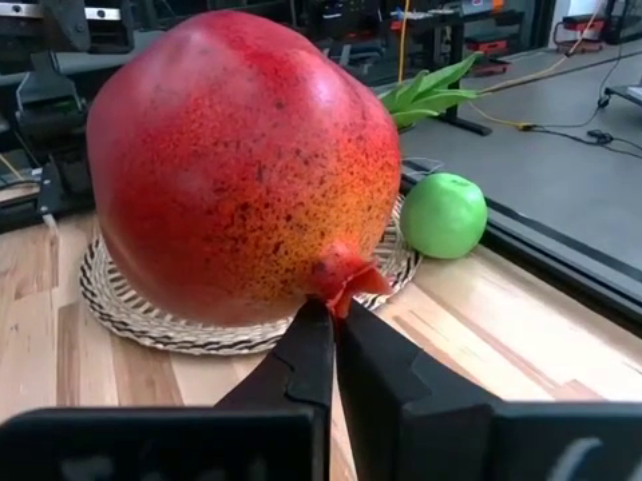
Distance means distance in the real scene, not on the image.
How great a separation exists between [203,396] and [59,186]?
45.2cm

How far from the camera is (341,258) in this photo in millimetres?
107

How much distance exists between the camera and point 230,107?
0.100 metres

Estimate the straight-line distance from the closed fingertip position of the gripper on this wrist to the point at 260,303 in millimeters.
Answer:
20

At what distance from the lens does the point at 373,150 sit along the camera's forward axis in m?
0.114

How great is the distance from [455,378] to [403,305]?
0.322 metres

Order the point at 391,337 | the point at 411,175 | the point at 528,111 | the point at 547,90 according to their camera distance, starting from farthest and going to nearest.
1. the point at 547,90
2. the point at 528,111
3. the point at 411,175
4. the point at 391,337

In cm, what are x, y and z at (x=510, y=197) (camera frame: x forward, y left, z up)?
(228.6, -97.3, 22.5)

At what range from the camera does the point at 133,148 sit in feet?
0.342

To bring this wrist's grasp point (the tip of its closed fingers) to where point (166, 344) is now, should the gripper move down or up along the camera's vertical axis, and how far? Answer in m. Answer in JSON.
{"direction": "down", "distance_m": 0.067}

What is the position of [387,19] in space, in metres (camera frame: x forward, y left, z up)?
(2.282, -0.345, 1.162)

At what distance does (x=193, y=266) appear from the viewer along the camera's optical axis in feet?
0.349

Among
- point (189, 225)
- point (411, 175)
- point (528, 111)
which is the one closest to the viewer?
point (189, 225)

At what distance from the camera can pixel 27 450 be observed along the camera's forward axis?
0.034 m

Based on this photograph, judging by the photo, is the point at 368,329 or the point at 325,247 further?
the point at 325,247

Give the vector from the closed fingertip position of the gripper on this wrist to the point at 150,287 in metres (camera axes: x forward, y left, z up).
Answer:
(0.006, 0.051, 0.005)

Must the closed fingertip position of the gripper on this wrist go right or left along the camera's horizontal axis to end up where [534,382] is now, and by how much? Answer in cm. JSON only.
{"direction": "right", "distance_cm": 14.3}

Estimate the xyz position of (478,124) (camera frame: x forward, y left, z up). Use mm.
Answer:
(3144, -1116, 825)

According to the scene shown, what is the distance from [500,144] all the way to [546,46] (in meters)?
2.676

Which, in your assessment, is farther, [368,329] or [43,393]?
[43,393]

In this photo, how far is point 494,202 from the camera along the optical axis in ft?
7.342

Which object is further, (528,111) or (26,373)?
(528,111)

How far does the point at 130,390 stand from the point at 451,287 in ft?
0.924

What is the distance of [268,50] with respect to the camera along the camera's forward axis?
0.108m

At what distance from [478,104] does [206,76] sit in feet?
12.625

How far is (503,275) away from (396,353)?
1.198ft

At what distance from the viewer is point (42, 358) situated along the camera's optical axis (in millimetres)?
352
